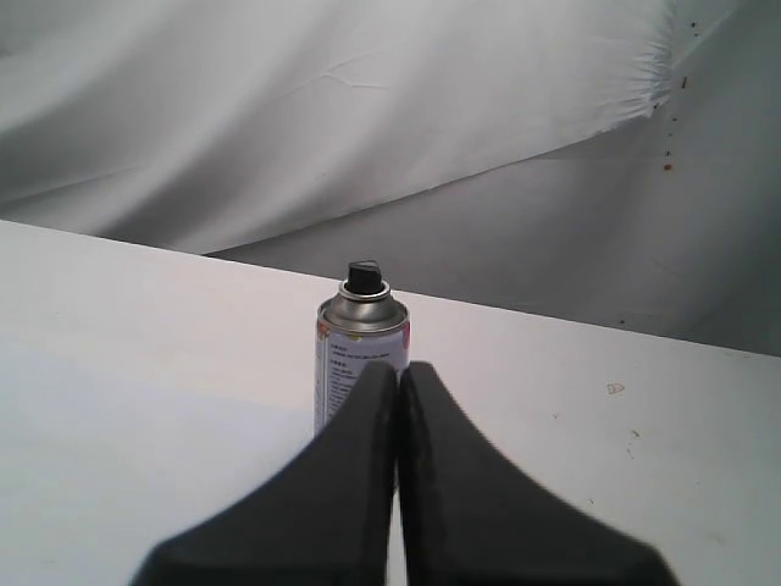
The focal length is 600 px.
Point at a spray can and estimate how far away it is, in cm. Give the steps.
Position in the image: (361, 322)
Edges: (316, 346), (407, 348)
Apparent size = sqrt((407 - 316)^2 + (348 - 346)^2) = 91 px
Physical size: about 5.5 cm
Depth = focal length * physical size / apparent size = 600 * 5.5 / 91 = 36.3 cm
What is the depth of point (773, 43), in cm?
82.5
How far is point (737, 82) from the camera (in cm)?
85.2
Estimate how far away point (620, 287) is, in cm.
98.9
